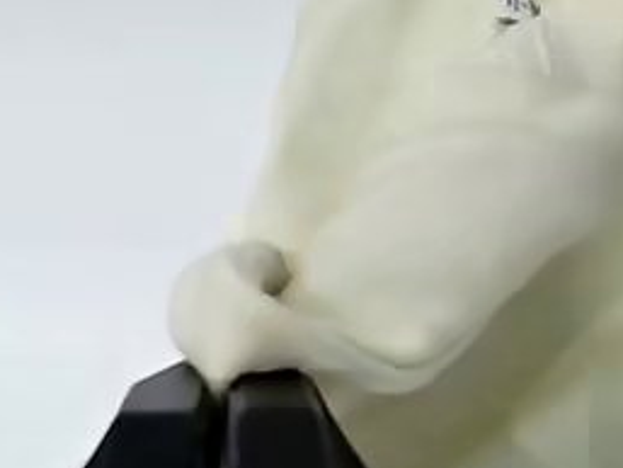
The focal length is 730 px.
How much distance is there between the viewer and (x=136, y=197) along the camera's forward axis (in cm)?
31.1

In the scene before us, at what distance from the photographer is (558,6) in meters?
0.18

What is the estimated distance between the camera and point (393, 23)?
0.26m

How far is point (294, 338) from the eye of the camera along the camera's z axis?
3.49 inches

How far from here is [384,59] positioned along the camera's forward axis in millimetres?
252

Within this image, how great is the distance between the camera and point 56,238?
317mm

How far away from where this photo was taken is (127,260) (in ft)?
0.95

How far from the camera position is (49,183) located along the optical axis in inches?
13.47

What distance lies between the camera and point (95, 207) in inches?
12.55

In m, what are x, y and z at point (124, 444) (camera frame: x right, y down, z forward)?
(-0.019, 0.021, 0.071)
